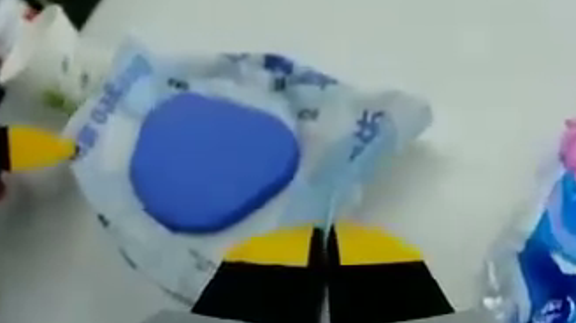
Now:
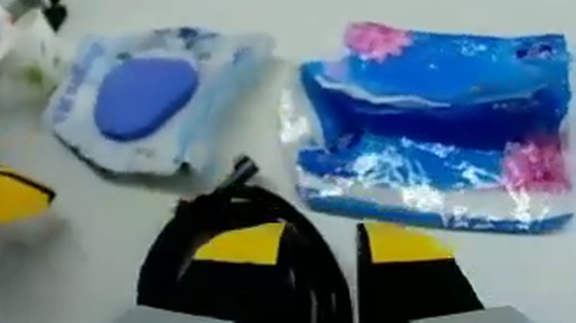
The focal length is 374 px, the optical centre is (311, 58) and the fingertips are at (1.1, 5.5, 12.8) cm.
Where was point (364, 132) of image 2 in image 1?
[572, 304]
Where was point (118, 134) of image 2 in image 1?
[167, 220]
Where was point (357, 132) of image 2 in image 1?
[564, 302]
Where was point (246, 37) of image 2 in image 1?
[378, 95]
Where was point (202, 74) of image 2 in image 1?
[306, 146]
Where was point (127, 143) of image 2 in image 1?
[180, 238]
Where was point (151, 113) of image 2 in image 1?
[222, 201]
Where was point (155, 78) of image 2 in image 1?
[227, 135]
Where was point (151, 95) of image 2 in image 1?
[221, 165]
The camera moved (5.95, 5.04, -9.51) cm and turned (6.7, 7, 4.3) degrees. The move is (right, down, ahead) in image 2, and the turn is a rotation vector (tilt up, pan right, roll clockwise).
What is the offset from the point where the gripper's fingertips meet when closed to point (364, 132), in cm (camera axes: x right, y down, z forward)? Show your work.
Match in image 1: (572, 304)
Lens distortion: too large to triangulate
Depth by eye ≈ 17.4 cm
Right of the camera = (x − centre x) × depth ÷ focal length = (364 − 311) × 17.4 ÷ 374 = 2.5 cm
Down from the camera = (y − centre y) × depth ÷ focal length = (132 − 58) × 17.4 ÷ 374 = 3.4 cm
From the fingertips = (right, down, depth) − fingertips = (2.5, 3.4, 17.4) − (1.1, 5.5, 12.8) = (1.4, -2.1, 4.6) cm
Between the fingers? no
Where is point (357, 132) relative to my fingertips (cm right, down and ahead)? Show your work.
Match in image 1: (564, 302)
Lens distortion: too large to triangulate
Depth by eye ≈ 17.6 cm
Right of the camera = (x − centre x) × depth ÷ focal length = (357 − 311) × 17.6 ÷ 374 = 2.2 cm
Down from the camera = (y − centre y) × depth ÷ focal length = (132 − 58) × 17.6 ÷ 374 = 3.5 cm
From the fingertips = (right, down, depth) − fingertips = (2.2, 3.5, 17.6) − (1.1, 5.5, 12.8) = (1.1, -2.0, 4.8) cm
Between the fingers? no
